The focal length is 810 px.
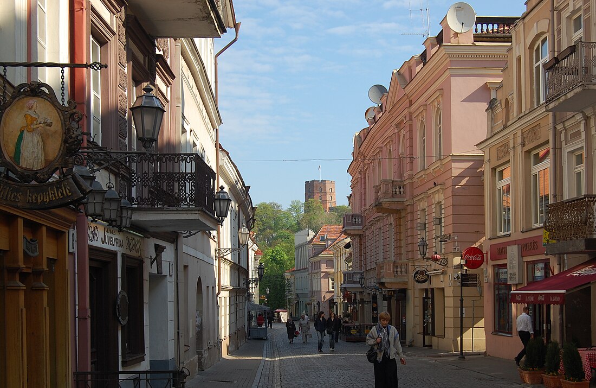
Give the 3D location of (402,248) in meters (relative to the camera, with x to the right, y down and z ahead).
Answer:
(5.27, 2.75, 40.78)

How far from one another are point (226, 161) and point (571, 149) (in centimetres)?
1800

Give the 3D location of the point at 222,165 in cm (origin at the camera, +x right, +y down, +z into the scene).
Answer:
(-319, -119, 3422)

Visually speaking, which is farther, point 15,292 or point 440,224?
point 440,224

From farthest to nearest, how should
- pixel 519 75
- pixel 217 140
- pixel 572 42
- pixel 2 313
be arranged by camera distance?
pixel 217 140 > pixel 519 75 > pixel 572 42 > pixel 2 313

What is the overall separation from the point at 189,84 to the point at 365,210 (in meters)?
33.8

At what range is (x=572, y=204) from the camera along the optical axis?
17.7m

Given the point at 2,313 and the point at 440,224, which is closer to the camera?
the point at 2,313

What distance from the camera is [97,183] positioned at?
10430 mm

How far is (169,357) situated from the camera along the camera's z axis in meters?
17.1

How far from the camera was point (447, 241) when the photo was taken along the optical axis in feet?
102

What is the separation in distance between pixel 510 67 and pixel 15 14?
1846 centimetres

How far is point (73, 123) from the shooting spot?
7.21 meters

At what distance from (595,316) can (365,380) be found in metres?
5.62

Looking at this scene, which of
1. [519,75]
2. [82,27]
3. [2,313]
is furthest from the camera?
[519,75]

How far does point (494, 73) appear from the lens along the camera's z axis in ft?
103

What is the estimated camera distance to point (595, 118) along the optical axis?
727 inches

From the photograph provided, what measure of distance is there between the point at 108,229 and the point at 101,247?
545mm

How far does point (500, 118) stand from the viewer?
25.6 m

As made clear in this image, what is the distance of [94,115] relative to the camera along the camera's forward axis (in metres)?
12.1

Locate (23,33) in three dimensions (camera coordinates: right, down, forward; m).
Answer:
(-3.07, -1.79, 9.07)

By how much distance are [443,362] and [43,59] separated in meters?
18.6

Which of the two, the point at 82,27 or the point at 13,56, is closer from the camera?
the point at 13,56
